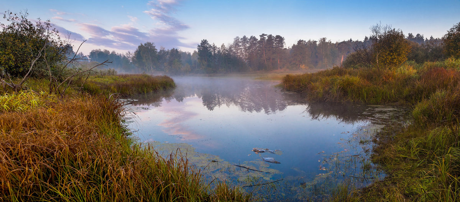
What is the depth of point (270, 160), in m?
3.461
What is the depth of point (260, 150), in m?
3.881
